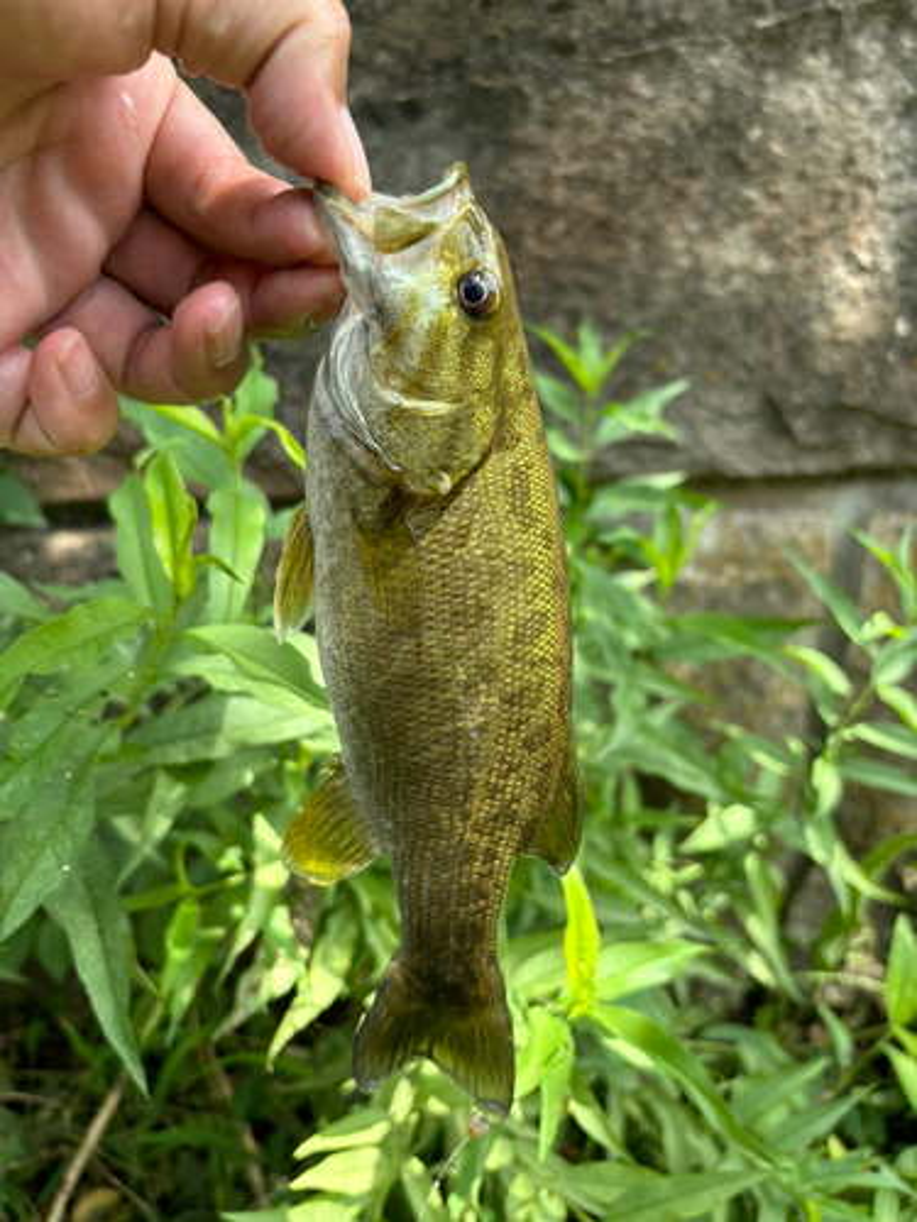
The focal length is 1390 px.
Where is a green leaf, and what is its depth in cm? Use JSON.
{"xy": [101, 951], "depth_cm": 52.8}
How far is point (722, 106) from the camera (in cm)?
75.0
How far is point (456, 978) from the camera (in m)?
0.533
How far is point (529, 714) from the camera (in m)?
0.514
